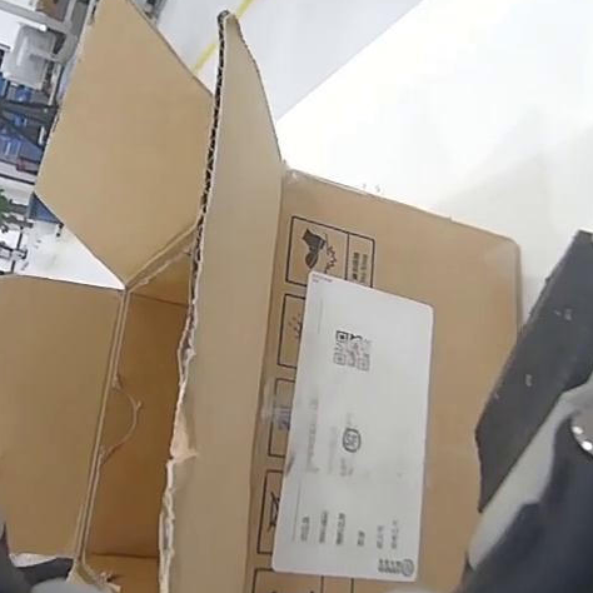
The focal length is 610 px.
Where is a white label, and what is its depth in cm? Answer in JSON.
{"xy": [357, 430], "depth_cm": 26.6}
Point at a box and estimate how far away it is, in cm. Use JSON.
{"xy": [134, 413], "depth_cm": 52.3}
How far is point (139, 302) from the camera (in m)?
0.55
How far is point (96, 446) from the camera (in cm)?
50.3
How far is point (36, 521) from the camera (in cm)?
48.0
